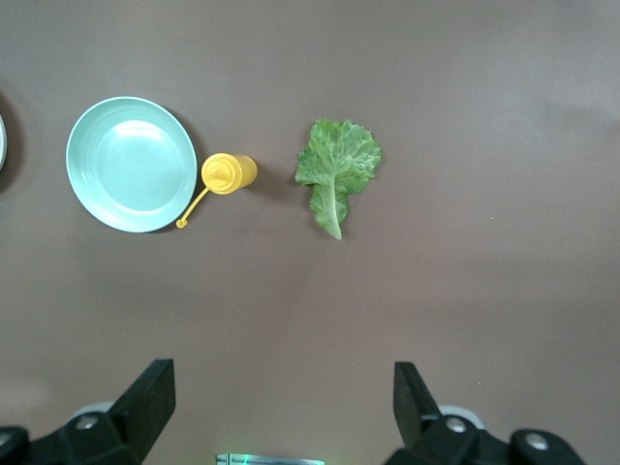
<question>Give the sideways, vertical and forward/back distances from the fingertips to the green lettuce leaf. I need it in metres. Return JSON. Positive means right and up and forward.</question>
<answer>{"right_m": 0.057, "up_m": 0.126, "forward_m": 0.400}</answer>
